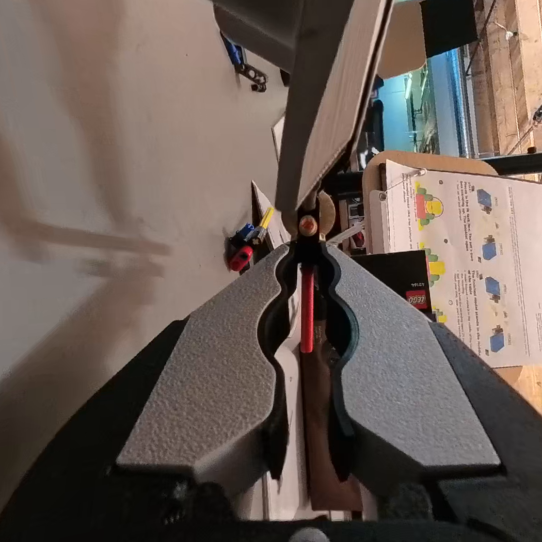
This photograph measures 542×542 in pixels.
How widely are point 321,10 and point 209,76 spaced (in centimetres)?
16.7

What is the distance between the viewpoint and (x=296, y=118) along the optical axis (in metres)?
0.091

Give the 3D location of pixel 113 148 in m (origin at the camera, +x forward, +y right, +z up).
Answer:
(0.137, -0.051, 0.040)

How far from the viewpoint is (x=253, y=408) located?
0.239 feet

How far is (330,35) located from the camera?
8.1 centimetres

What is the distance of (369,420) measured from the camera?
69 mm

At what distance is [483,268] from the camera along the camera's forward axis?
1.760 feet

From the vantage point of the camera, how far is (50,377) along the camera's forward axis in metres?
0.102

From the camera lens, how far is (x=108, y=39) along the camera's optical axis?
5.51 inches

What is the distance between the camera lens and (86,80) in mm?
127

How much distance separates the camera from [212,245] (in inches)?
8.32

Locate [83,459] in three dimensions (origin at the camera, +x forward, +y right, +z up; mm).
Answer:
(67, -30, -31)

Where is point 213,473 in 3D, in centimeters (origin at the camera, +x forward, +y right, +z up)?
(6.5, -0.9, -3.4)
